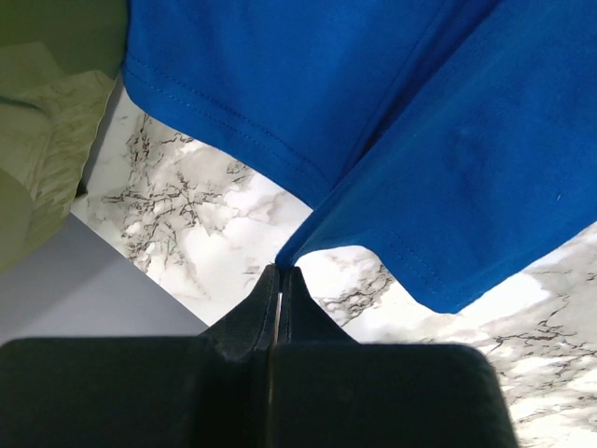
The direct distance between point (581, 403) and the blue cloth at (308, 140) works out to 21.1 cm.
Of point (123, 306) and point (28, 201), the camera is closer to point (28, 201).
Relative to the camera, the blue cloth at (308, 140) sits at a depth of 17.0 cm.
The camera sees point (574, 301) at a depth of 17.1 cm.
